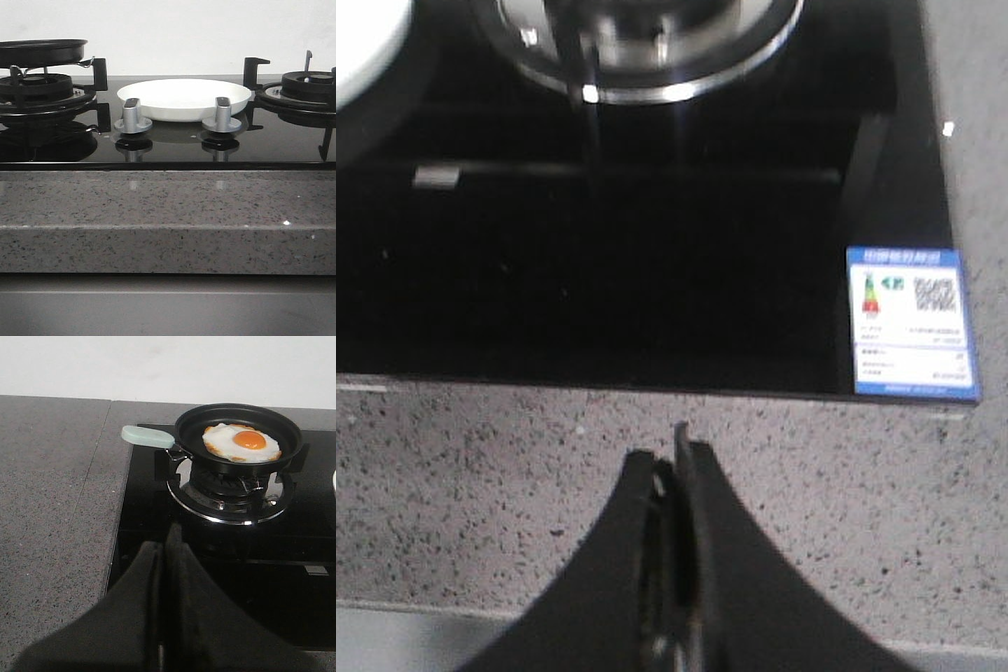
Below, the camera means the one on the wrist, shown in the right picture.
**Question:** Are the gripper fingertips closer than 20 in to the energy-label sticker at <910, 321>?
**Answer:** Yep

